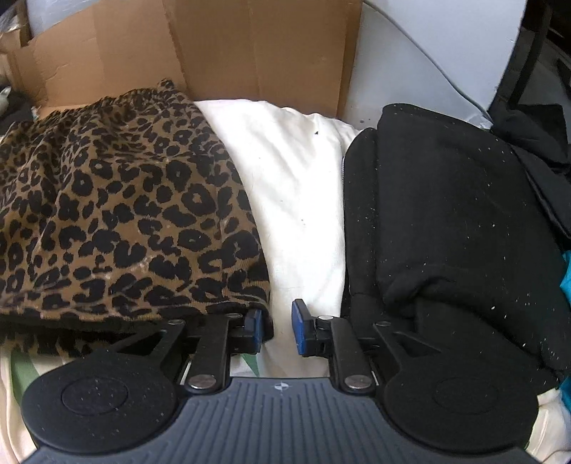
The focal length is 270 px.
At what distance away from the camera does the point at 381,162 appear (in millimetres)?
237

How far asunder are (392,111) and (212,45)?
0.251 meters

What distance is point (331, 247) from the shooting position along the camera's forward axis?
0.674 feet

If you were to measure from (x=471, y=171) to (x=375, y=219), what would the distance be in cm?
15.2

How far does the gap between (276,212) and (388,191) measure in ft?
0.323

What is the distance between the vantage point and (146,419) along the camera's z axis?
0.039 metres

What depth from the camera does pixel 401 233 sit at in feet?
0.606

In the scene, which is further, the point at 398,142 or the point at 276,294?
the point at 398,142

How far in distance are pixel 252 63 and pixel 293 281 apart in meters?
0.287

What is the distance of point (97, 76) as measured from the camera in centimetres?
29.3

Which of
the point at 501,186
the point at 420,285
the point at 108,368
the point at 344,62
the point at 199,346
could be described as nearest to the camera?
the point at 108,368

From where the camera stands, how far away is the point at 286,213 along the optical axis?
22.6cm

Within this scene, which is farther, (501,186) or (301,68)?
(301,68)

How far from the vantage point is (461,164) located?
0.787ft

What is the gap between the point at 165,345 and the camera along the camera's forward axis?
68 mm

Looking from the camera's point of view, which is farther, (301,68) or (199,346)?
(301,68)

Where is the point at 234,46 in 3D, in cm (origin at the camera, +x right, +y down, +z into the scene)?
(-6.7, -25.2, 26.8)

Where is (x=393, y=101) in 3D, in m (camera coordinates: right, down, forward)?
(0.156, -0.207, 0.326)

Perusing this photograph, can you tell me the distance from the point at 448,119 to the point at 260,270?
334 mm

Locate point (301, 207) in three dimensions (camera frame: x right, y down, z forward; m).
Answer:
(0.012, -0.031, 0.232)

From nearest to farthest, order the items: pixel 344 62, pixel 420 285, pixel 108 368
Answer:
pixel 108 368, pixel 420 285, pixel 344 62

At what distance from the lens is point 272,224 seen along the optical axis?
21.8 centimetres

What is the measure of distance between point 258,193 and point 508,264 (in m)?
0.239
